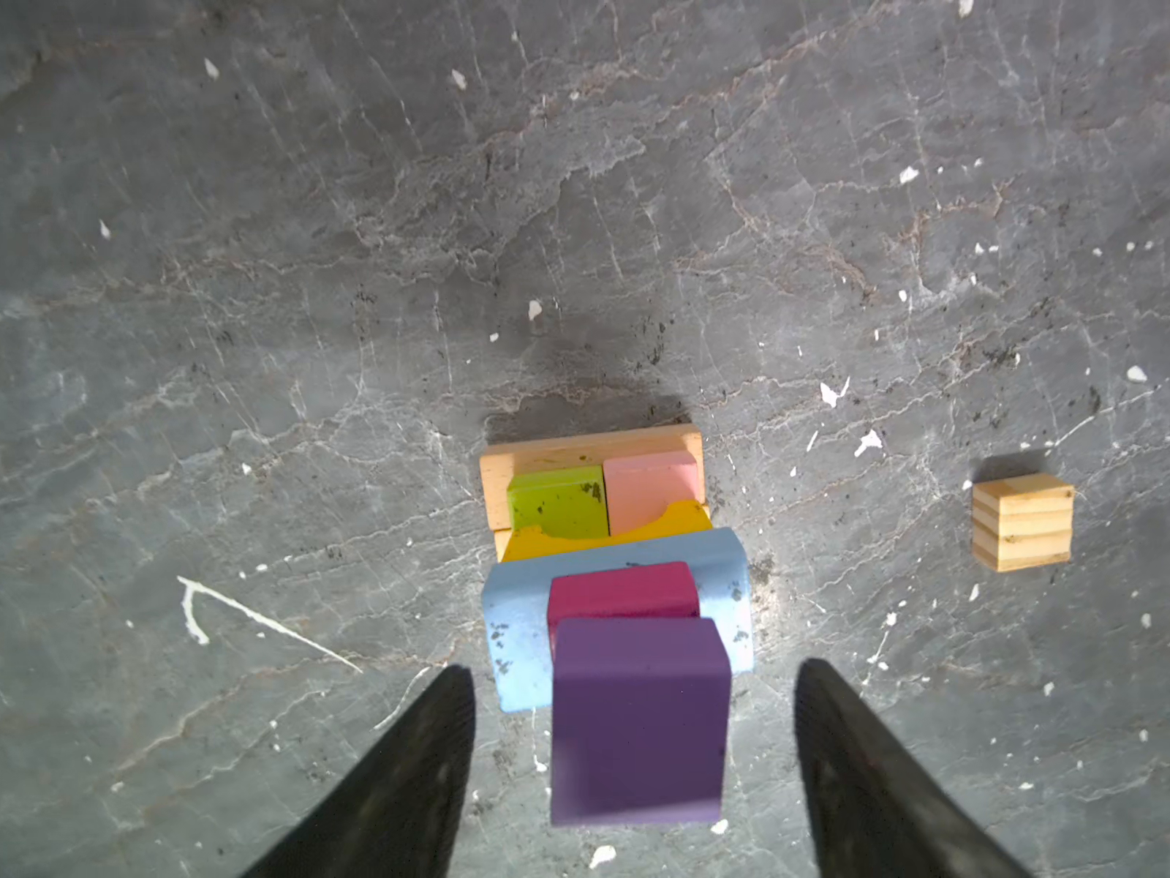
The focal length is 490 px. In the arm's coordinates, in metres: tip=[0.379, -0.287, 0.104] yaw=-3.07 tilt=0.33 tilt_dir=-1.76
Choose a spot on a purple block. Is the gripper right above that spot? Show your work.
Purple block: at (637, 723)
Spot straight below the gripper: (631, 700)
Offset right in the image ≈ 0.000 m
Offset up in the image ≈ 0.005 m (as if seen from straight overhead; perspective puts the point's pixel below the landing spot)
Image right, in the arm's axes = (cos(yaw), sin(yaw)) = (cos(-3.07), sin(-3.07)) = (-0.997, -0.072)
Image up, in the arm's axes = (-sin(yaw), cos(yaw)) = (0.072, -0.997)
Move = offset right · image right + offset up · image up = 0.000 · (-0.997, -0.072) + 0.005 · (0.072, -0.997) = (0.000, -0.005) m
New position = tip + move = (0.379, -0.287) + (0.000, -0.005) = (0.379, -0.292) m
Distance to move = √(0.000² + (-0.005)²) = 0.005 m
Lined up (within 0.02 m)? 0.005 < 0.02, so yes
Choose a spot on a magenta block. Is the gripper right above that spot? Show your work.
Magenta block: at (622, 593)
Spot straight below the gripper: (631, 700)
Offset right in the image ≈ -0.001 m
Offset up in the image ≈ 0.016 m
Image right, in the arm's axes = (cos(yaw), sin(yaw)) = (cos(-3.07), sin(-3.07)) = (-0.997, -0.072)
Image up, in the arm's axes = (-sin(yaw), cos(yaw)) = (0.072, -0.997)
Move = offset right · image right + offset up · image up = -0.001 · (-0.997, -0.072) + 0.016 · (0.072, -0.997) = (0.002, -0.016) m
New position = tip + move = (0.379, -0.287) + (0.002, -0.016) = (0.381, -0.303) m
Distance to move = √(0.002² + (-0.016)²) = 0.016 m
Lined up (within 0.02 m)? 0.016 < 0.02, so yes
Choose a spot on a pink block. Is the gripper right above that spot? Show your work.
Pink block: at (651, 487)
Spot straight below the gripper: (631, 700)
Offset right in the image ≈ 0.012 m
Offset up in the image ≈ 0.020 m
Image right, in the arm's axes = (cos(yaw), sin(yaw)) = (cos(-3.07), sin(-3.07)) = (-0.997, -0.072)
Image up, in the arm's axes = (-sin(yaw), cos(yaw)) = (0.072, -0.997)
Move = offset right · image right + offset up · image up = 0.012 · (-0.997, -0.072) + 0.020 · (0.072, -0.997) = (-0.011, -0.021) m
New position = tip + move = (0.379, -0.287) + (-0.011, -0.021) = (0.368, -0.308) m
Distance to move = √((-0.011)² + (-0.021)²) = 0.024 m
Lined up (within 0.02 m)? 0.024 ≥ 0.02, so no
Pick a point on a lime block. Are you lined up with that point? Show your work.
Lime block: at (556, 502)
Spot straight below the gripper: (631, 700)
Offset right in the image ≈ -0.017 m
Offset up in the image ≈ 0.017 m
Image right, in the arm's axes = (cos(yaw), sin(yaw)) = (cos(-3.07), sin(-3.07)) = (-0.997, -0.072)
Image up, in the arm's axes = (-sin(yaw), cos(yaw)) = (0.072, -0.997)
Move = offset right · image right + offset up · image up = -0.017 · (-0.997, -0.072) + 0.017 · (0.072, -0.997) = (0.018, -0.016) m
New position = tip + move = (0.379, -0.287) + (0.018, -0.016) = (0.397, -0.303) m
Distance to move = √(0.018² + (-0.016)²) = 0.024 m
Lined up (within 0.02 m)? 0.024 ≥ 0.02, so no
